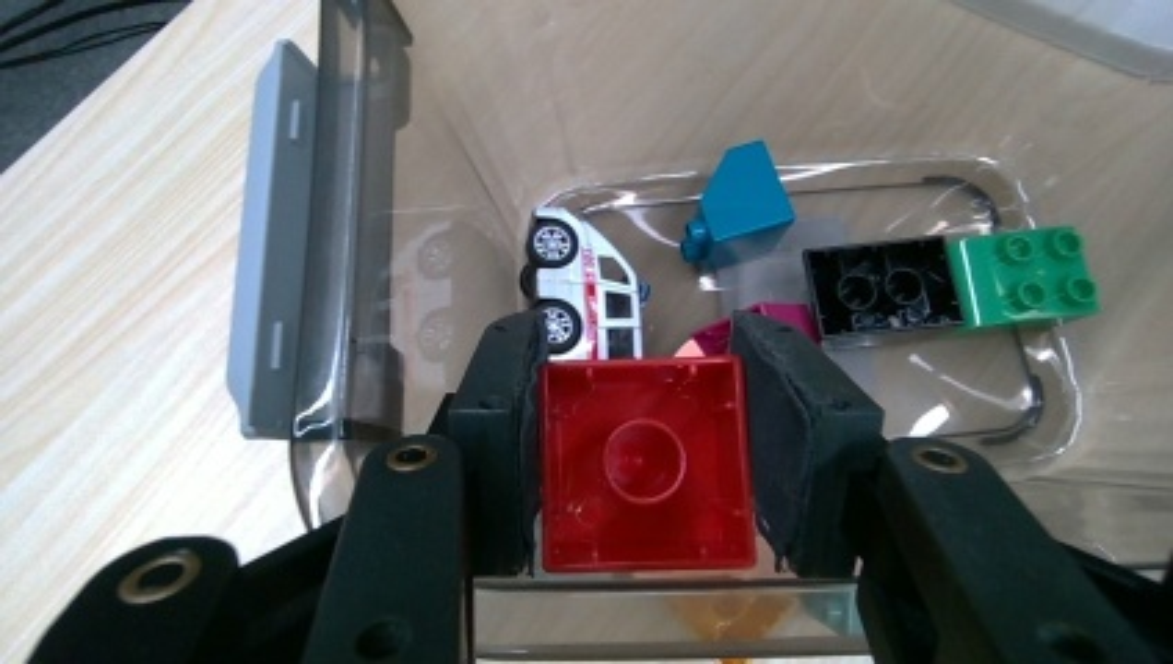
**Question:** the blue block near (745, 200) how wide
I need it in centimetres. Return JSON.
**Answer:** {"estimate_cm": 3.4}

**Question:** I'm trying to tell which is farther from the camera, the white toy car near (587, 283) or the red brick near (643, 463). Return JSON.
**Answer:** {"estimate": "white toy car"}

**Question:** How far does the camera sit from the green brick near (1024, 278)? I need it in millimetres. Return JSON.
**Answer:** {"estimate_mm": 203}

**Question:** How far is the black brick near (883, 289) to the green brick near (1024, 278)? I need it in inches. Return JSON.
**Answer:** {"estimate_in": 1.9}

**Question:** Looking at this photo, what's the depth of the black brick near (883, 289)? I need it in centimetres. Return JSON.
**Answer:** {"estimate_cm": 20.4}

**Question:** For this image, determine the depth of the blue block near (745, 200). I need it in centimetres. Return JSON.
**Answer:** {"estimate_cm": 20.2}

